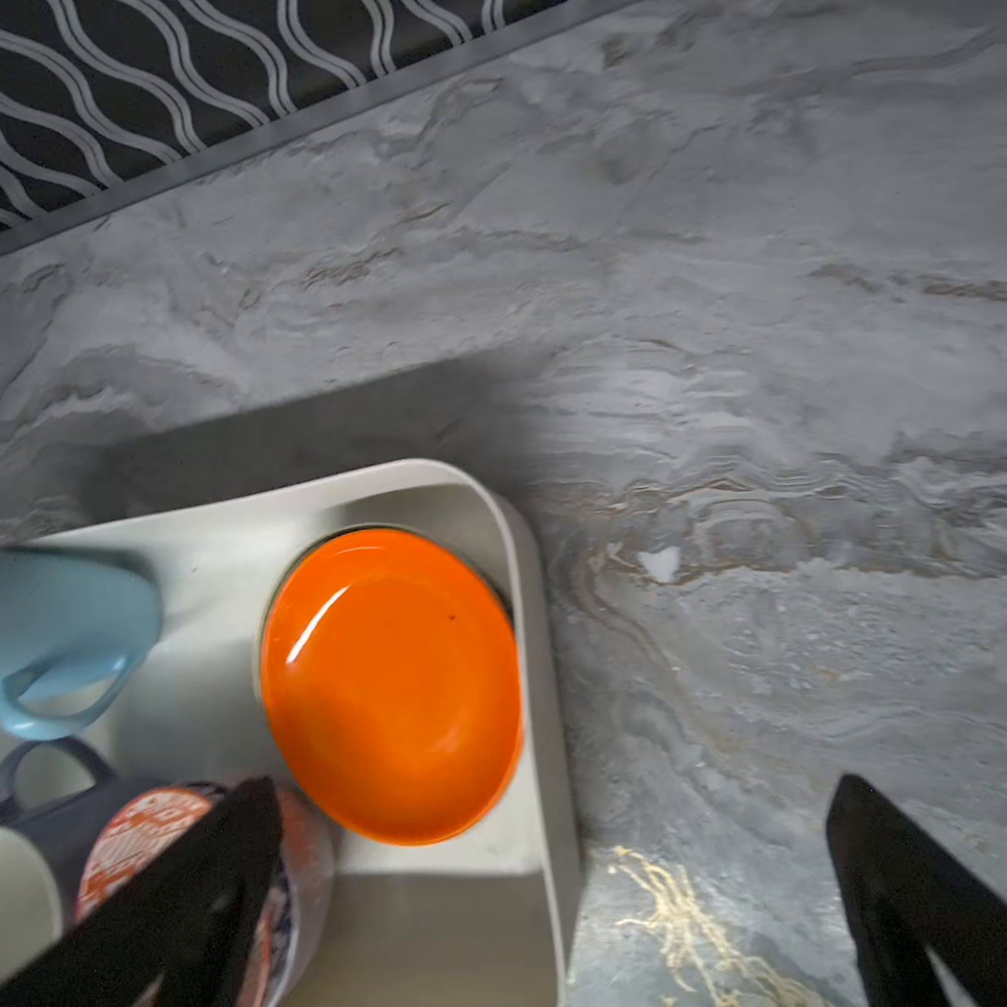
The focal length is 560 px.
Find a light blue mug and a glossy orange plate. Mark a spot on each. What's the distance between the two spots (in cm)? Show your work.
Light blue mug: pixel (1, 627), depth ≈ 28.8 cm
Glossy orange plate: pixel (392, 701), depth ≈ 30.8 cm
Difference in the image plane ≈ 19.9 cm
Depth difference = 30.8 − 28.8 = 2.0 cm
Distance = √(difference in the image plane² + depth difference²) = √(19.9² + 2.0²) = 20.0 cm
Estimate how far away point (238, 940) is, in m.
0.081
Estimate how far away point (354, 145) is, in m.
0.375
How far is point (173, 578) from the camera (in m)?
0.384
